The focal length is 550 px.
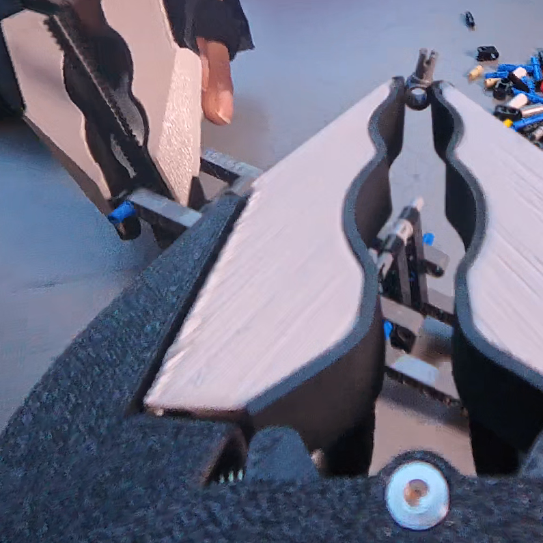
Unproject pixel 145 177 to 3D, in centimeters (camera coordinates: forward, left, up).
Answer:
(23.5, 4.7, 3.9)

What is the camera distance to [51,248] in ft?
0.988

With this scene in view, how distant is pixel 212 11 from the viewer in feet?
0.845

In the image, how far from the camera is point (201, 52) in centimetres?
26.2

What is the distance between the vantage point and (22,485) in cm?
7.1

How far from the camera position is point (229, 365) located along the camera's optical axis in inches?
2.98

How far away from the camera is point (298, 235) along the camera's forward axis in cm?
9.0

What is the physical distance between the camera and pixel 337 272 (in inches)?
3.26

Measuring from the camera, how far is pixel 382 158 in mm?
101

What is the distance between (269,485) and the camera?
0.061m
